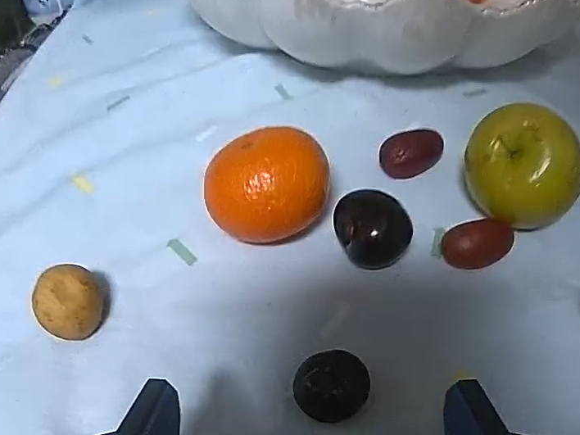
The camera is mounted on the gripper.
<question>If you edit the photo so the green apple and the tan round fruit at (70, 301) trade places, would the tan round fruit at (70, 301) then be on the left or right of the green apple?</question>
<answer>right</answer>
<question>Scanned at equal distance, which of the green apple or the small black fruit at (332, 386) would fill more pixels of a time-of-flight sensor's image?</question>
<answer>the green apple</answer>
<question>If the green apple were tagged 'large' and the small black fruit at (332, 386) tagged 'small', would the tags be wrong?</question>
<answer>no</answer>
<question>A hand sweeping in sideways from the right side of the frame would come level with which one first, the green apple or the dark plum?</question>
<answer>the green apple</answer>
<question>A crop window starts centred on the image; to move it farther from the tan round fruit at (70, 301), should it slide right or left?</question>
<answer>right</answer>
